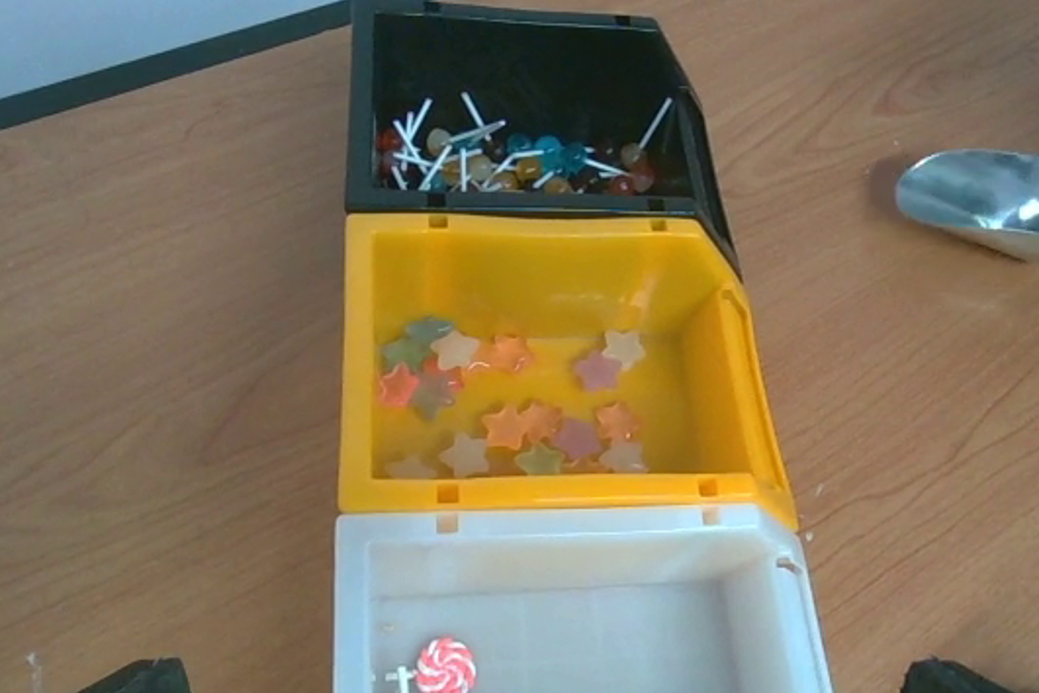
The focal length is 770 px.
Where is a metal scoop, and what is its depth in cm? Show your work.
Location: (1032, 206)
Opposite edges: (1034, 261), (1035, 155)
Size in pixels = √((1035 - 1034)² + (261 - 155)²) = 106 px
Actual size ≈ 5.7 cm
Distance = focal length × actual size / size in pixels = 770 × 5.7 / 106 = 41.4 cm
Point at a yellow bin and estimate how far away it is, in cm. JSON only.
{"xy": [550, 282], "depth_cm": 32.8}
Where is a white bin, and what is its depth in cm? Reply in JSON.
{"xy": [658, 625], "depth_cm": 31.8}
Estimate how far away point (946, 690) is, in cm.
8.4
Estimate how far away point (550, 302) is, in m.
0.34
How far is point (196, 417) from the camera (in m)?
0.33
